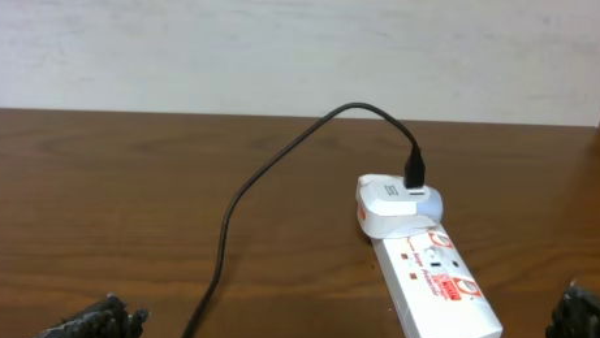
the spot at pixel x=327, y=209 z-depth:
16 inches.
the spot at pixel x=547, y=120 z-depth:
25 inches.
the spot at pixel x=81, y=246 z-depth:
14 inches.
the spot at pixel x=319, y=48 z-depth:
22 inches.
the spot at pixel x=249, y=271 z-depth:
13 inches.
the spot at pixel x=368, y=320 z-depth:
12 inches.
